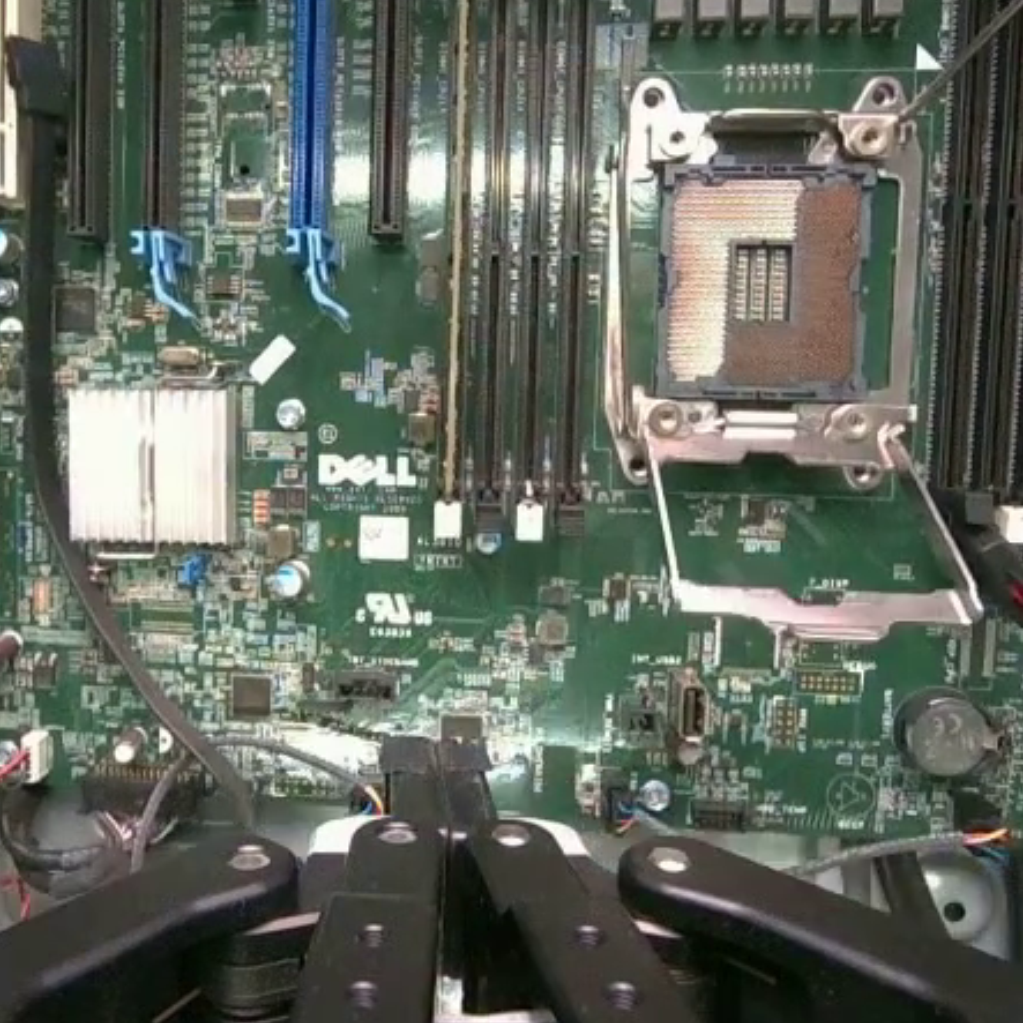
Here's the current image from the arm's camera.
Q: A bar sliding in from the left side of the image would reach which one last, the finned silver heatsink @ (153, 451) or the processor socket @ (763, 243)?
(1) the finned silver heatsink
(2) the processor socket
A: 2
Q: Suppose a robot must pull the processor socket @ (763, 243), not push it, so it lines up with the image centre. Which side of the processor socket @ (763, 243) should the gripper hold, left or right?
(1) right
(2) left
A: 2
